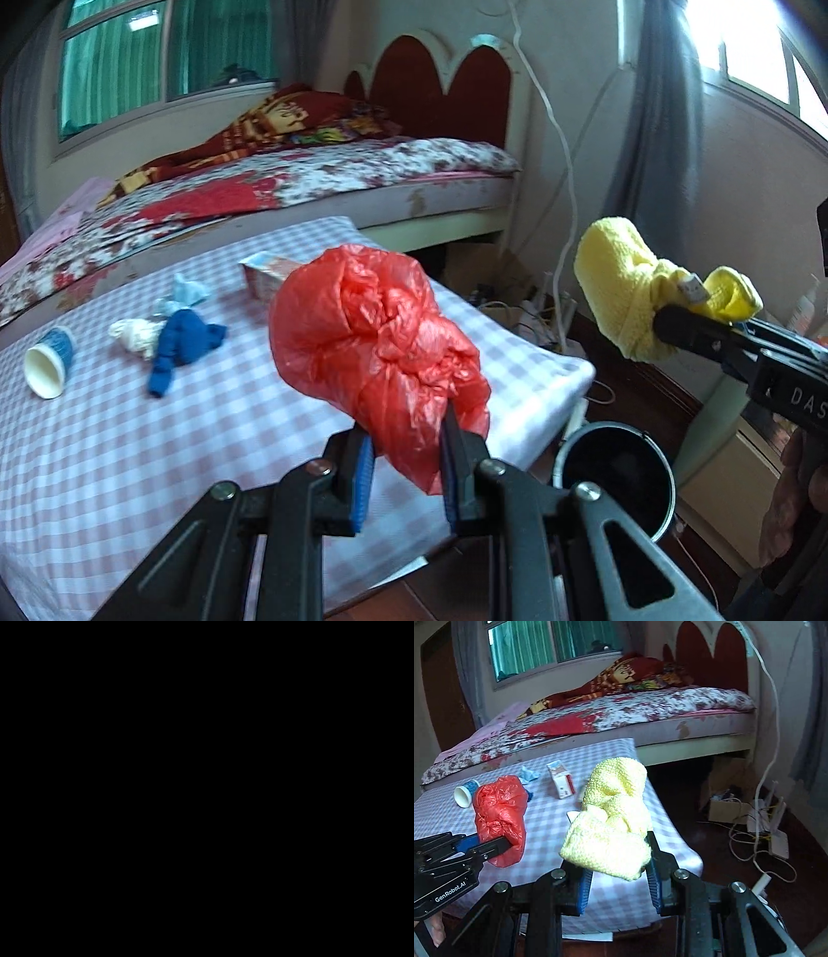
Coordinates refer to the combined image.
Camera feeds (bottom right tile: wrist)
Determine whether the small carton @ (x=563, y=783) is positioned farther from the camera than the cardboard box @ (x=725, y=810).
No
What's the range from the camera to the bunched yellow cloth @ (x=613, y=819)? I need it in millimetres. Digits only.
101
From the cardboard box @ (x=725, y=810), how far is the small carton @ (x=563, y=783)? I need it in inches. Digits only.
28.2
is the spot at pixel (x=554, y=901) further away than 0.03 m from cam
Yes
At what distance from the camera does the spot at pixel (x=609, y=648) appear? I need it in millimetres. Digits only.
1787
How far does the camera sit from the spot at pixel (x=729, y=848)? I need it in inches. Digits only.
27.4
